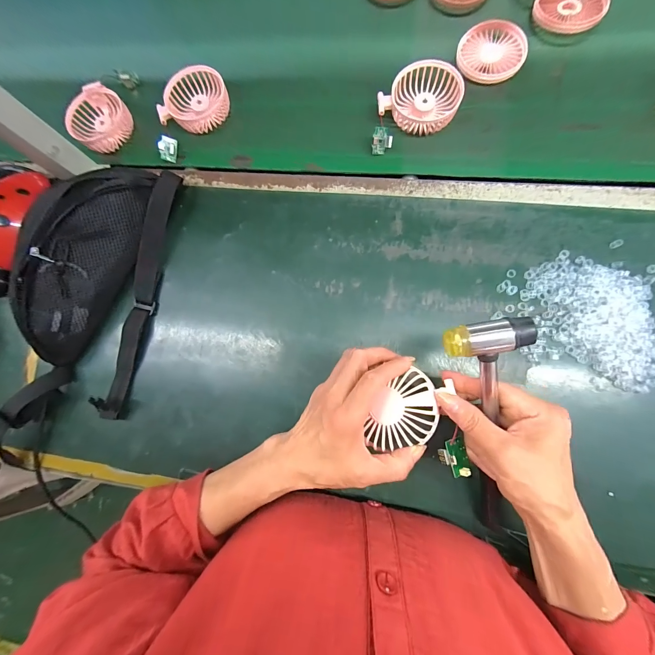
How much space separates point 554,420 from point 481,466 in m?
0.08

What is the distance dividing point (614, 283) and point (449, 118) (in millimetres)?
281

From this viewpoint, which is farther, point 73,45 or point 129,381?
point 73,45

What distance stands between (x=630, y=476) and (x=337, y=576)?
0.34 m

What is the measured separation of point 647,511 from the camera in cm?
30.9

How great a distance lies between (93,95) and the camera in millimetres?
437

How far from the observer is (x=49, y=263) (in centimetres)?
34.5

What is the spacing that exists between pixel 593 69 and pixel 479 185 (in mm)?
200

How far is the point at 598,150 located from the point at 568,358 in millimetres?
309

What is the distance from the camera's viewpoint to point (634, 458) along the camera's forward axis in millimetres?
314

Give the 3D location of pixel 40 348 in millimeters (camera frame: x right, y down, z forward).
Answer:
(-367, 27, 370)

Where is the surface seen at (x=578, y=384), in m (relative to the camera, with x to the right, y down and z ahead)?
(0.281, 0.064, 0.324)

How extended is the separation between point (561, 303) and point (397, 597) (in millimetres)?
336

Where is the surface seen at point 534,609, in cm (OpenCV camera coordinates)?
(16.8, 22.9, 23.5)

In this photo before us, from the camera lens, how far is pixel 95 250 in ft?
1.20

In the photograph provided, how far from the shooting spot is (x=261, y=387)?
364 millimetres

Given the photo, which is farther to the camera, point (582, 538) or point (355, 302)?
point (355, 302)

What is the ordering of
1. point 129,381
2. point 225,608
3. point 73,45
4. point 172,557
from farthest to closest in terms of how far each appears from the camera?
point 73,45
point 129,381
point 172,557
point 225,608

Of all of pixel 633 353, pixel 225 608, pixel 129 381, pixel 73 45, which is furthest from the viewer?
pixel 73 45

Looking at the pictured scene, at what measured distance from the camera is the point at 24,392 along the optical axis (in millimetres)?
355

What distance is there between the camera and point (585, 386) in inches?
12.70

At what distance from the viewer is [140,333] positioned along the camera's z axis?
0.39 m

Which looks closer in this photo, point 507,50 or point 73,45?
point 507,50
